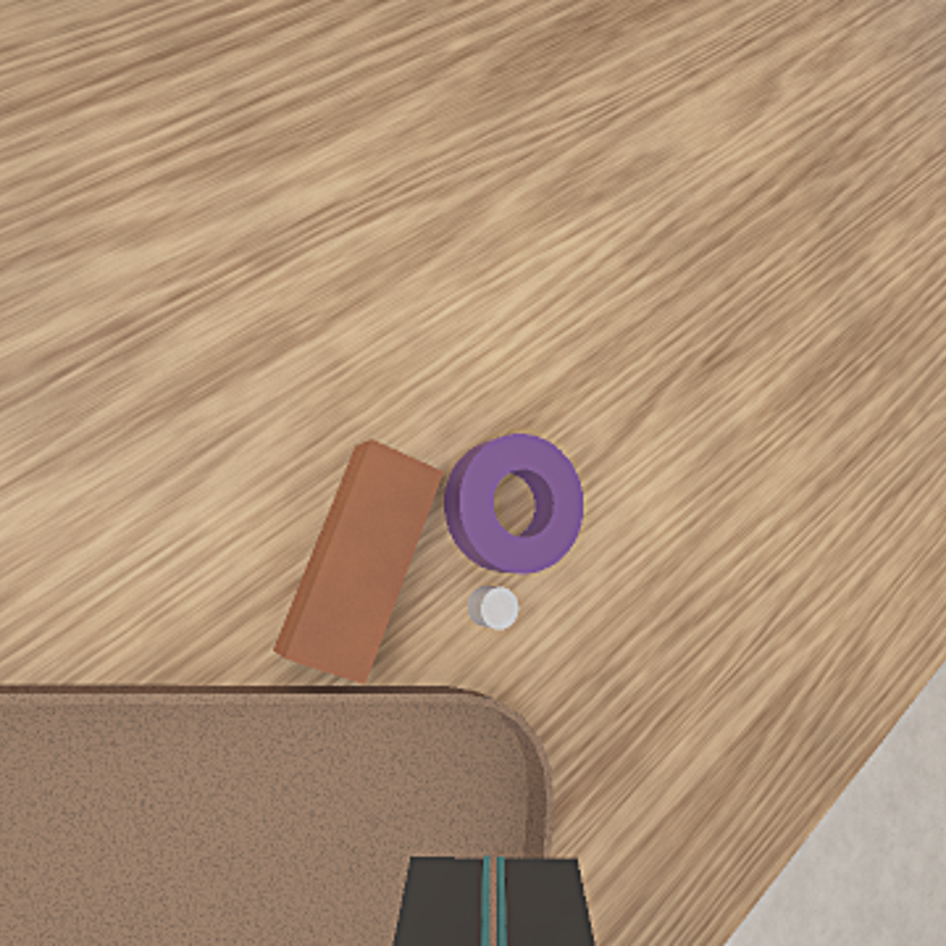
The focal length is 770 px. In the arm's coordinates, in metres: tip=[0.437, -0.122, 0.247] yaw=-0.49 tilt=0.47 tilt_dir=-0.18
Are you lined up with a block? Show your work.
Block: pixel (358, 563)
Spot straight below the gripper: (268, 685)
Error right in the image ≈ 0.030 m
Error up in the image ≈ 0.051 m
Image right, in the arm's axes = (cos(yaw), sin(yaw)) = (cos(-0.49), sin(-0.49)) = (0.882, -0.471)
Image up, in the arm's axes = (-sin(yaw), cos(yaw)) = (0.471, 0.882)
Move = error right × image right + error up × image up = 0.030 × (0.882, -0.471) + 0.051 × (0.471, 0.882) = (0.050, 0.031) m
Goal = tip + move = (0.437, -0.122) + (0.050, 0.031) = (0.487, -0.091) m
Length of the move = √(0.050² + 0.031²) = 0.059 m
Lined up (within 0.02 m)? 0.059 ≥ 0.02, so no
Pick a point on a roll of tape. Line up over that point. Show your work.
Roll of tape: pixel (547, 503)
Spot straight below the gripper: (268, 685)
Error right in the image ≈ 0.128 m
Error up in the image ≈ 0.079 m
Image right, in the arm's axes = (cos(yaw), sin(yaw)) = (cos(-0.49), sin(-0.49)) = (0.882, -0.471)
Image up, in the arm's axes = (-sin(yaw), cos(yaw)) = (0.471, 0.882)
Move = error right × image right + error up × image up = 0.128 × (0.882, -0.471) + 0.079 × (0.471, 0.882) = (0.150, 0.009) m
Goal = tip + move = (0.437, -0.122) + (0.150, 0.009) = (0.587, -0.113) m
Length of the move = √(0.150² + 0.009²) = 0.150 m
Lined up before moving (within 0.02 m)? 0.150 ≥ 0.02, so no
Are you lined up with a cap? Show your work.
Cap: pixel (492, 608)
Spot straight below the gripper: (268, 685)
Error right in the image ≈ 0.096 m
Error up in the image ≈ 0.030 m
Image right, in the arm's axes = (cos(yaw), sin(yaw)) = (cos(-0.49), sin(-0.49)) = (0.882, -0.471)
Image up, in the arm's axes = (-sin(yaw), cos(yaw)) = (0.471, 0.882)
Move = error right × image right + error up × image up = 0.096 × (0.882, -0.471) + 0.030 × (0.471, 0.882) = (0.099, -0.019) m
Goal = tip + move = (0.437, -0.122) + (0.099, -0.019) = (0.536, -0.141) m
Length of the move = √(0.099² + (-0.019)²) = 0.101 m
Lined up (within 0.02 m)? 0.101 ≥ 0.02, so no
